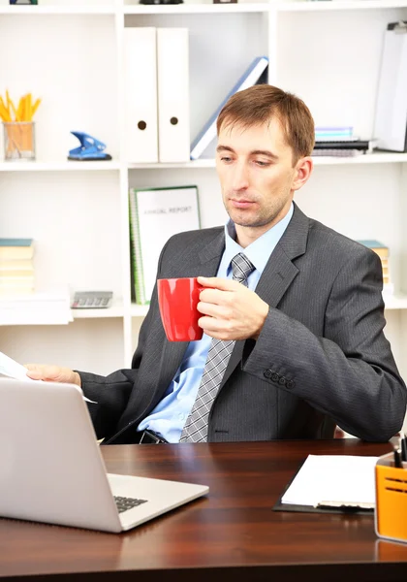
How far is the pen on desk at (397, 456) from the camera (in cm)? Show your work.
Endpoints: (396, 447), (398, 468)
Physical span ≈ 2.6 cm
Span in the image = √((398 - 396)² + (468 - 447)²) = 21 px
Focal length ≈ 890 px
Depth = focal length · physical span / span in the image = 890 · 2.6 / 21 = 110.2 cm
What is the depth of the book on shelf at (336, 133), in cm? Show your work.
Endpoints: (315, 134), (353, 133)
Physical span ≈ 13.0 cm
Span in the image = √((353 - 315)² + (134 - 133)²) = 38 px
Depth = focal length · physical span / span in the image = 890 · 13.0 / 38 = 304.5 cm
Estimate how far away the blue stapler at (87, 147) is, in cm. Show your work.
Endpoints: (67, 157), (111, 157)
Physical span ≈ 15.1 cm
Span in the image = 111 - 67 = 44 px
Depth = focal length · physical span / span in the image = 890 · 15.1 / 44 = 305.4 cm
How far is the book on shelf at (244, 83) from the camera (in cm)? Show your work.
Endpoints: (267, 57), (191, 160)
Physical span ≈ 43.0 cm
Span in the image = √((267 - 191)² + (160 - 57)²) = 128 px
Depth = focal length · physical span / span in the image = 890 · 43.0 / 128 = 299.0 cm
